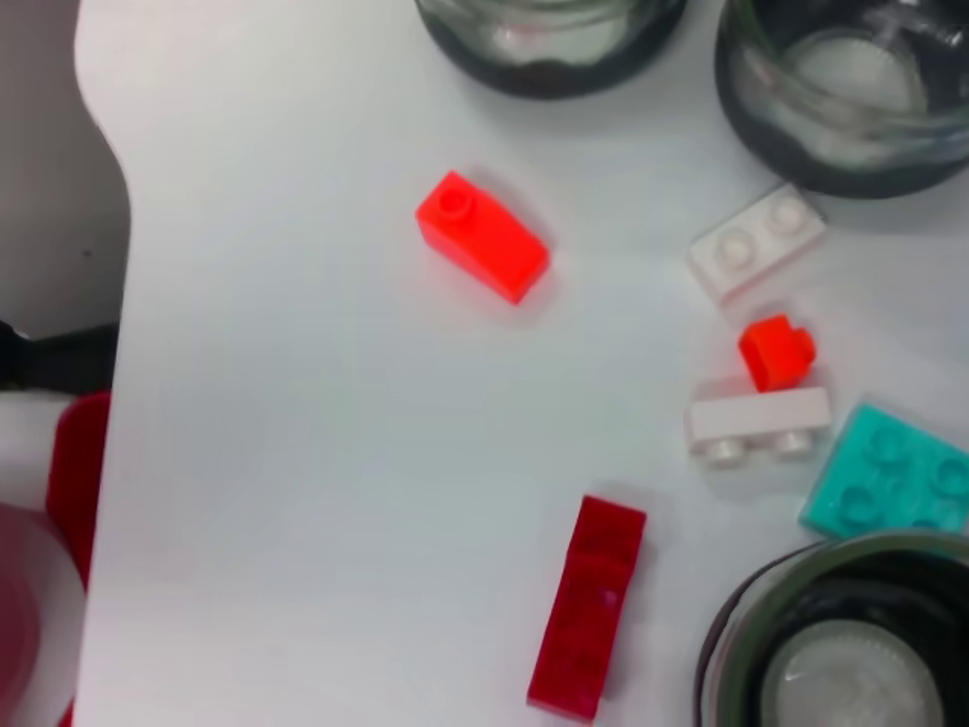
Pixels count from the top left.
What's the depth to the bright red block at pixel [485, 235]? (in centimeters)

~24.2 cm.

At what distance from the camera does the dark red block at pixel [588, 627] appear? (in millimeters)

~216 mm.

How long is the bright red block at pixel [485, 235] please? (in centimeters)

~3.7 cm.

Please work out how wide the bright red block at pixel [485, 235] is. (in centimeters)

~2.0 cm.

